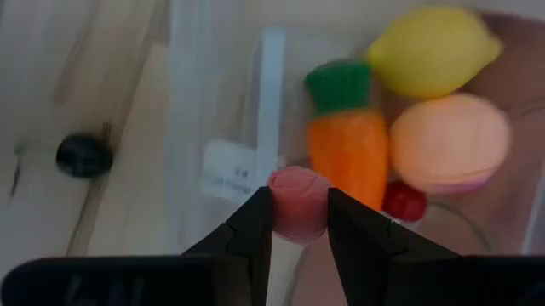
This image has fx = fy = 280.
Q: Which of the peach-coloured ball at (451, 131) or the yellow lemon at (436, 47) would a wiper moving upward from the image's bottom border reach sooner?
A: the peach-coloured ball
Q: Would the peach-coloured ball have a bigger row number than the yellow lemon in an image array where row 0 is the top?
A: yes
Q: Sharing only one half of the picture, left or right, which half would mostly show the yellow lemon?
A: right
